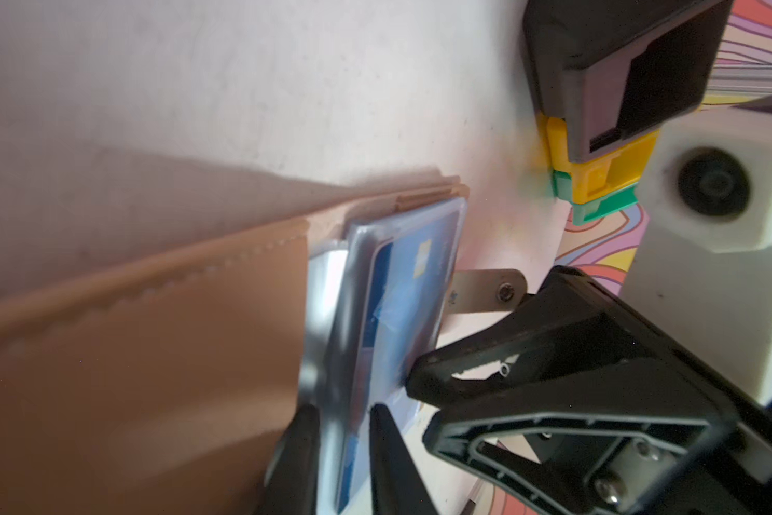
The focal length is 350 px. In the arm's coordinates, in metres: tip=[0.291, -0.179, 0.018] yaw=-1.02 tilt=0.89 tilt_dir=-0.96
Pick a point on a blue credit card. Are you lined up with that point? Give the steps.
Blue credit card: at (402, 300)
Going straight down, the gripper lands at: (330, 421)
Offset right in the picture ~ 0.031 m
Offset up in the picture ~ 0.021 m
Picture right, in the arm's axes = (cos(yaw), sin(yaw)) = (cos(-1.02), sin(-1.02)) = (0.523, -0.852)
Picture up, in the arm's axes = (-sin(yaw), cos(yaw)) = (0.852, 0.523)
Move = offset right * picture right + offset up * picture up = 0.031 * (0.523, -0.852) + 0.021 * (0.852, 0.523) = (0.034, -0.015) m
New position = tip + move = (0.291, -0.179) + (0.034, -0.015) = (0.325, -0.194) m
Length of the move = sqrt(0.034**2 + (-0.015)**2) = 0.037 m
Lined up (within 0.02 m)? 0.037 >= 0.02, so no
